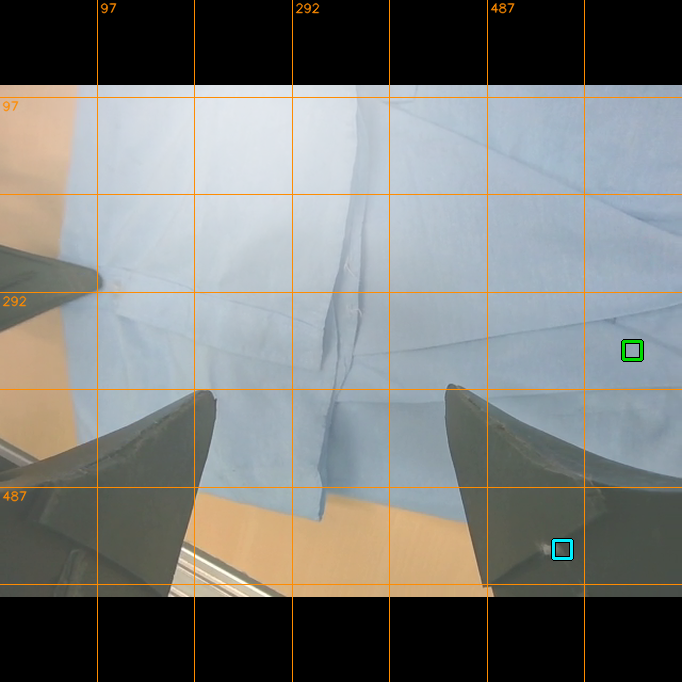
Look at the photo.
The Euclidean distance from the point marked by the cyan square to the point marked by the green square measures 6.5 inches.
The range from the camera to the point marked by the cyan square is 2.8 inches.
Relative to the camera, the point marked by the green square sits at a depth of 7.8 inches.
